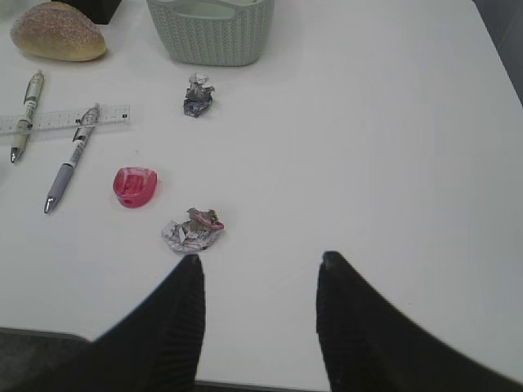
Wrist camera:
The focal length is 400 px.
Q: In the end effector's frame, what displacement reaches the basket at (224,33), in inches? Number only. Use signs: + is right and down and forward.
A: [-1.3, -1.4, +15.9]
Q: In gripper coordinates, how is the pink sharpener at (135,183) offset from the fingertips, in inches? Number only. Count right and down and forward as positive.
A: [-4.5, +3.6, +10.1]
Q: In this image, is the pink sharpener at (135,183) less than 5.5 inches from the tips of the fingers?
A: no
